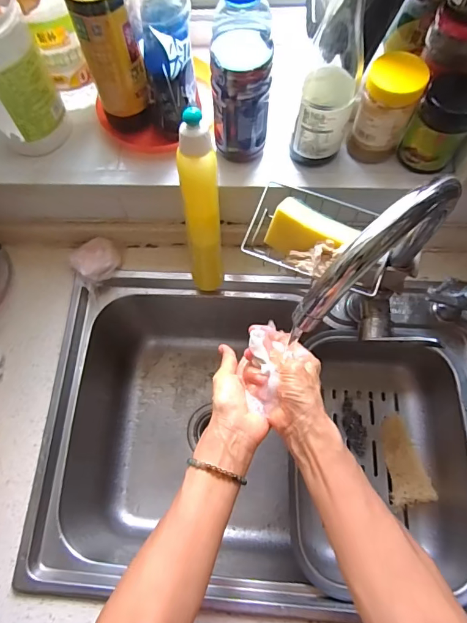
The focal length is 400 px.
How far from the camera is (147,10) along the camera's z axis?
45.1 cm

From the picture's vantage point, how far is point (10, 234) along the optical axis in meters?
0.632

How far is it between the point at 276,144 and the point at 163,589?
54.7cm

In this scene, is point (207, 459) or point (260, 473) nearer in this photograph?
point (207, 459)

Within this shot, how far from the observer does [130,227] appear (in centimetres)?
64.5

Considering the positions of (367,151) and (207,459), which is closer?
(207,459)

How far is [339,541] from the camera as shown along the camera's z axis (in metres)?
0.357

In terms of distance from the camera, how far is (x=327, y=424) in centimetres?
40.3

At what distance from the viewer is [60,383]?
1.892ft

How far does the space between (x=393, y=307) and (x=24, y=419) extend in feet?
1.871

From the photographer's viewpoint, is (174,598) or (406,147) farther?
(406,147)

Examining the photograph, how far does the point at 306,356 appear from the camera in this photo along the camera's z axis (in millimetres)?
455

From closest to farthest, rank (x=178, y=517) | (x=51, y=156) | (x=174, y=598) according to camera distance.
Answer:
1. (x=174, y=598)
2. (x=178, y=517)
3. (x=51, y=156)

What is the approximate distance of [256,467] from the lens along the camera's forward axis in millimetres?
738

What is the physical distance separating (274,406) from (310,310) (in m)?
0.145

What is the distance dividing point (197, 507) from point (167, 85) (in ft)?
1.575

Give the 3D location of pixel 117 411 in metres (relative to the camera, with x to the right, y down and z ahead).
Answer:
(-0.221, 0.191, 0.743)

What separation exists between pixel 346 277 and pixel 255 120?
29.1 cm

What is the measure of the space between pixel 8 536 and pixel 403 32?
0.837 metres

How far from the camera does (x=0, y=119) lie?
535 mm

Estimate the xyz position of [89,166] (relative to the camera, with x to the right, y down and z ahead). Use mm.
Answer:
(-208, -206, 578)

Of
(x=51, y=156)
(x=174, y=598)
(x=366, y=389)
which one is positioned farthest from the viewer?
(x=366, y=389)

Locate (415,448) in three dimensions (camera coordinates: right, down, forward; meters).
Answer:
(0.283, 0.215, 0.633)
